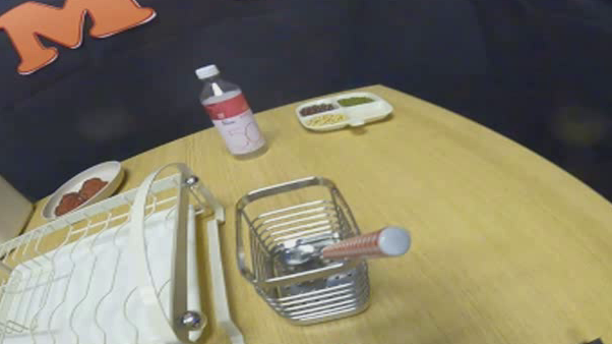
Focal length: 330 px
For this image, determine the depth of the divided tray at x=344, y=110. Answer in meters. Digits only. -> 0.559
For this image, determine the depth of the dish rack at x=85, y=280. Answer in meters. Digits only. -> 0.339
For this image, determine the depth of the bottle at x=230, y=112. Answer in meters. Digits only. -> 0.453
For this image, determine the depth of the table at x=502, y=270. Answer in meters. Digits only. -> 0.254
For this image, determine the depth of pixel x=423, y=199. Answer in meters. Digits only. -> 0.358
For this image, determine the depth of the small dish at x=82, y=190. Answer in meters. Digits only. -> 0.540
